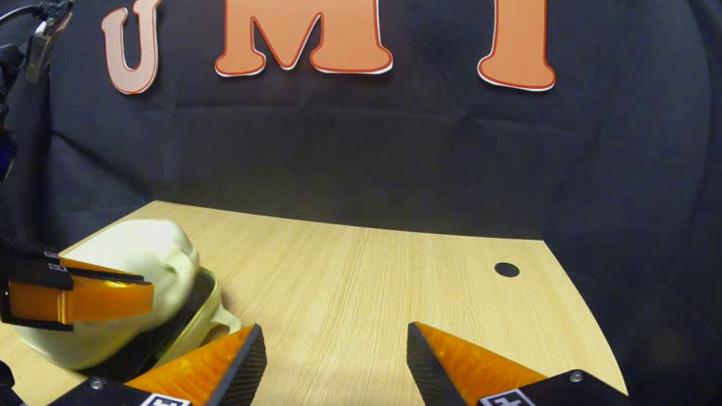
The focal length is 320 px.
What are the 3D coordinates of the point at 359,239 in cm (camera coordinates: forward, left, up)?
(68.7, 0.2, -9.2)

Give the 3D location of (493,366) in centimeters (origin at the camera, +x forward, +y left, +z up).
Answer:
(9.9, -5.4, -7.3)

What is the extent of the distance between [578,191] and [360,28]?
61.7 centimetres

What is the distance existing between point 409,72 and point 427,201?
31.2cm

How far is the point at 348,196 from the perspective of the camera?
695 mm

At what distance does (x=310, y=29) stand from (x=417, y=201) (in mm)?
464

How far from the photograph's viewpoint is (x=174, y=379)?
0.270 ft

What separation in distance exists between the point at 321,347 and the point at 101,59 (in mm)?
976

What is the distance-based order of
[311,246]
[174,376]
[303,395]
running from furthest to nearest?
[311,246]
[303,395]
[174,376]

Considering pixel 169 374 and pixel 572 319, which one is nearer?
pixel 169 374

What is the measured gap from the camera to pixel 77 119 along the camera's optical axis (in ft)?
2.140

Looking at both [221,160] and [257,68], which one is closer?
[257,68]

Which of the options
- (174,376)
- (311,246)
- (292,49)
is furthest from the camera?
(311,246)

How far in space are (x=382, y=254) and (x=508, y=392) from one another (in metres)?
0.563

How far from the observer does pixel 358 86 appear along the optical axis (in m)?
0.552

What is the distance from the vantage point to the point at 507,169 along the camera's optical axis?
1.974 ft

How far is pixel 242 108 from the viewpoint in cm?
60.6

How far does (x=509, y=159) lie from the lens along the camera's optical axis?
1.929 ft

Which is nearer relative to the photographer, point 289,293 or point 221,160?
point 289,293

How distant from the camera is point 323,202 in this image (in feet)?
2.339

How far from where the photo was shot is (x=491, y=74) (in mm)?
500

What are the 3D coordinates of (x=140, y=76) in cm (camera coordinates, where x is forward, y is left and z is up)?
(57.8, 55.2, 36.8)

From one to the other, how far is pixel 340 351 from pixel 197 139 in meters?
0.616
